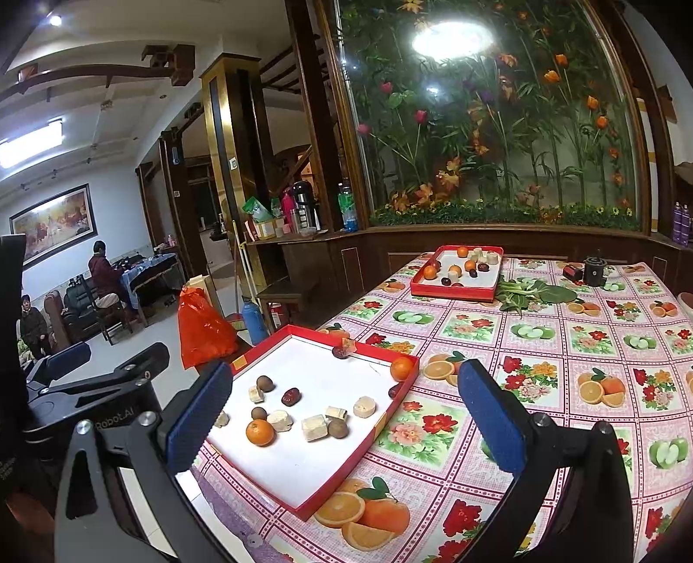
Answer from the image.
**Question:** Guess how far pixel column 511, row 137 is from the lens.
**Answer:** 3.5 feet

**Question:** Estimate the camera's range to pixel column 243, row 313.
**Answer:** 6.4 feet

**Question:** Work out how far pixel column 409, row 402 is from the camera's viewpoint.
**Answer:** 1.0 feet

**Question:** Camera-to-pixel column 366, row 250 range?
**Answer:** 5.6 feet

